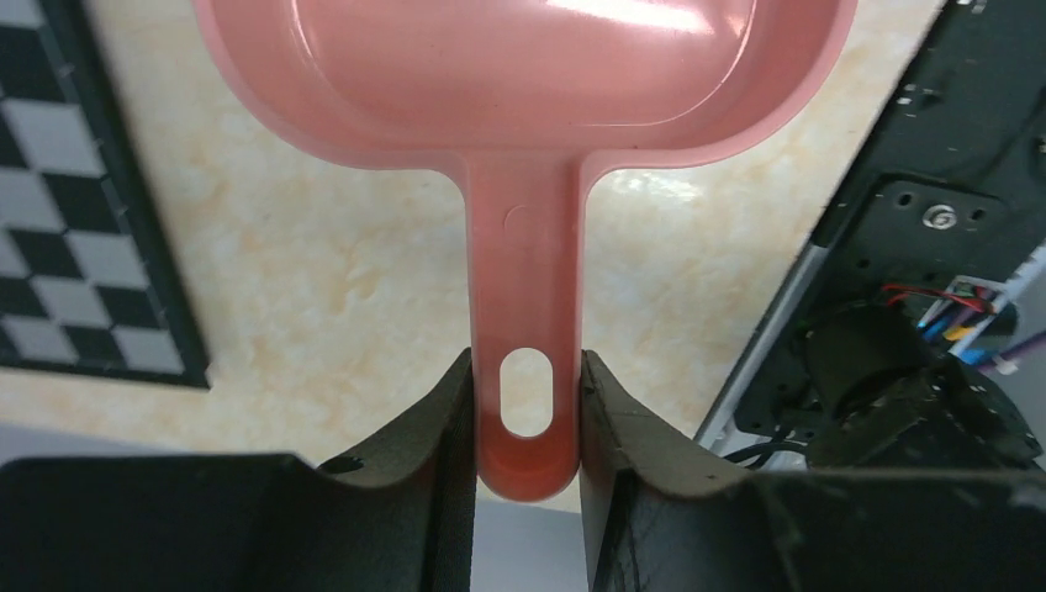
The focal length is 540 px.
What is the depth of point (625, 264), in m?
0.32
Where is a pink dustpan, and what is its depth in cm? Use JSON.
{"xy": [524, 95], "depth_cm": 13.9}
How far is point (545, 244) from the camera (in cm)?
12.1
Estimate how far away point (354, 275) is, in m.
0.33
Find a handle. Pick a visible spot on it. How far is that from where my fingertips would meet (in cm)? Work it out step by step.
Where the fingertips would meet: pixel (531, 365), depth ~ 14.9 cm
Handle: pixel (524, 204), depth ~ 11.9 cm
Ahead = object depth - fingertip depth = 11.9 - 14.9 = -3.0 cm
Right of the fingertips ~ -0.2 cm
Down from the fingertips ~ -4.0 cm
Distance = sqrt(ahead**2 + right**2 + down**2) = sqrt((-3.0)**2 + (-0.2)**2 + (-4.0)**2) = 5.0 cm
